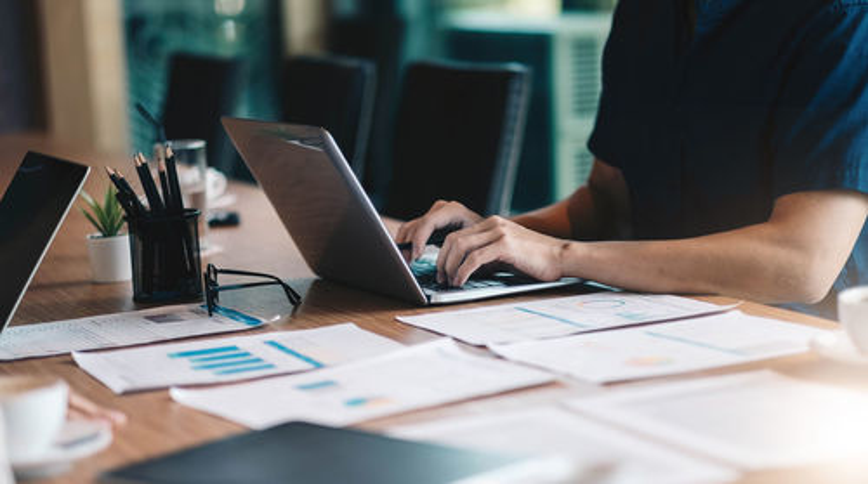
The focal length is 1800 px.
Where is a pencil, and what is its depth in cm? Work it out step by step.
Location: (174, 181)
Edge pixels: (167, 146), (181, 212)
Span in the image = sqrt((181 - 167)^2 + (212 - 146)^2) = 67 px
Actual span: about 6.4 cm
Distance = focal length * actual span / span in the image = 1800 * 6.4 / 67 = 171.9 cm
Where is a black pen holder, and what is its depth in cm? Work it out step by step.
Location: (165, 257)
Edge pixels: (165, 215), (165, 300)
Span in the image = 300 - 215 = 85 px
Actual span: about 8.1 cm
Distance = focal length * actual span / span in the image = 1800 * 8.1 / 85 = 171.5 cm
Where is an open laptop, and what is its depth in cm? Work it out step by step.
Location: (348, 219)
Edge pixels: (223, 122), (542, 288)
Span in the image = sqrt((542 - 223)^2 + (288 - 122)^2) = 360 px
Actual span: about 33.6 cm
Distance = focal length * actual span / span in the image = 1800 * 33.6 / 360 = 168.0 cm
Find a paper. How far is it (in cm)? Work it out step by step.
Location: (365, 389)
Edge pixels: (177, 399), (549, 375)
Span in the image = sqrt((549 - 177)^2 + (399 - 375)^2) = 373 px
Actual span: about 28.5 cm
Distance = focal length * actual span / span in the image = 1800 * 28.5 / 373 = 137.5 cm
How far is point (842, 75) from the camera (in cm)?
172.1
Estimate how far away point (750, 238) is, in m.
1.677
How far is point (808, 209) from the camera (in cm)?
169.0
